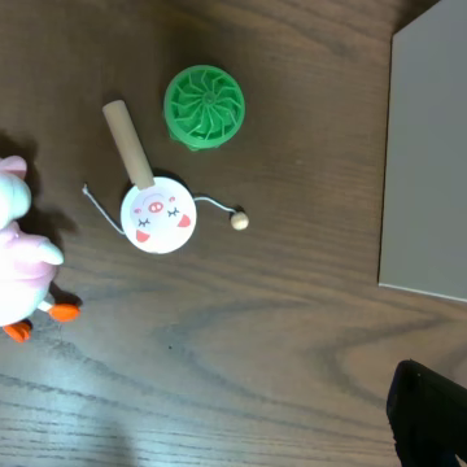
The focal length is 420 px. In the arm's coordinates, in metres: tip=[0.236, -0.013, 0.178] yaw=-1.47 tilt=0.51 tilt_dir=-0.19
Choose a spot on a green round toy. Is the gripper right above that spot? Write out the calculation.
Green round toy: at (203, 96)
Going straight down, the gripper lands at: (134, 293)
Offset right in the image: about 0.039 m
Offset up in the image: about 0.124 m
Image right, in the arm's axes = (cos(yaw), sin(yaw)) = (cos(-1.47), sin(-1.47)) = (0.101, -0.995)
Image up, in the arm's axes = (-sin(yaw), cos(yaw)) = (0.995, 0.101)
Move = offset right * image right + offset up * image up = 0.039 * (0.101, -0.995) + 0.124 * (0.995, 0.101) = (0.127, -0.026) m
Target = tip + move = (0.236, -0.013) + (0.127, -0.026) = (0.363, -0.039) m
Distance to move = sqrt(0.127^2 + (-0.026)^2) = 0.130 m
Lined up (within 0.02 m)? 0.130 >= 0.02, so no
